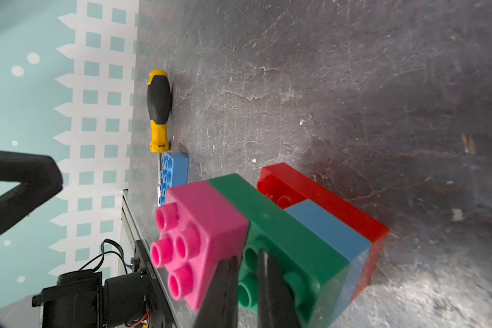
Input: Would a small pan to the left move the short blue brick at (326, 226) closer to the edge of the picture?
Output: yes
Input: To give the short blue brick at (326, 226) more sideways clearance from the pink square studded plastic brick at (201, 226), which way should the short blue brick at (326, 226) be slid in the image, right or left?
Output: right
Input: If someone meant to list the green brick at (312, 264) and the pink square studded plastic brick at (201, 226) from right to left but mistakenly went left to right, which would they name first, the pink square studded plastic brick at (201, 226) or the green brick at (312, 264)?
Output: the pink square studded plastic brick
